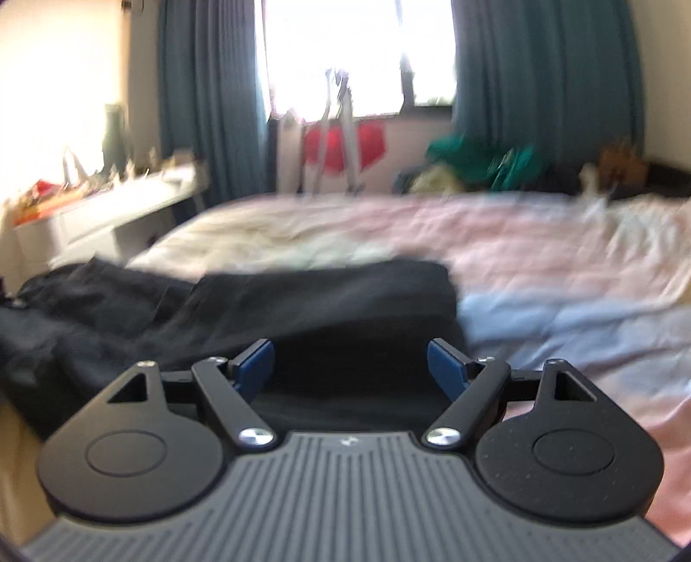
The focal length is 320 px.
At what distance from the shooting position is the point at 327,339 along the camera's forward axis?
0.703 feet

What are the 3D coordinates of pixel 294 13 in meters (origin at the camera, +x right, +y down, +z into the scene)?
(-0.378, -1.713, 1.615)

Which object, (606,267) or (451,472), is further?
(606,267)

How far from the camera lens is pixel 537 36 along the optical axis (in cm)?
121.7

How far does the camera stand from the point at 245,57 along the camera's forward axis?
1.57 metres

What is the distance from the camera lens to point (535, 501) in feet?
0.12

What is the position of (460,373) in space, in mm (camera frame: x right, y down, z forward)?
(36, 34, 99)

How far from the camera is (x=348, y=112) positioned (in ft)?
3.82

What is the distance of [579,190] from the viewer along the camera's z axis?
1.14 meters

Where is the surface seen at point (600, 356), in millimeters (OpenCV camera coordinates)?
(224, 78, 218)

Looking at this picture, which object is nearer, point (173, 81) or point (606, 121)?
point (606, 121)

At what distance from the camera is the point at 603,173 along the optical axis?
128.3 cm

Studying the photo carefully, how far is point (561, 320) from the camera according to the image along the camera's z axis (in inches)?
11.28

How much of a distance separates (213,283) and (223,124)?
185.1 centimetres

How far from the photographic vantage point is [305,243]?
549mm

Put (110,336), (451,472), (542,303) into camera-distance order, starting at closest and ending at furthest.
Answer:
(451,472) → (110,336) → (542,303)

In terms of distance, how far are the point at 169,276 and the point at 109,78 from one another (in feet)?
6.36

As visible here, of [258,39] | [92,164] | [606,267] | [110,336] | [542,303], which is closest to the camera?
[110,336]

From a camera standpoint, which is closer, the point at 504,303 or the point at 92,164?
the point at 504,303

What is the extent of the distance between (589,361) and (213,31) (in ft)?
7.75

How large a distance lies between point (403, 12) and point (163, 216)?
2.05 metres

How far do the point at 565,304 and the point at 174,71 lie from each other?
7.899 ft

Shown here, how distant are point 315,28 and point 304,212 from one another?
69.48 inches
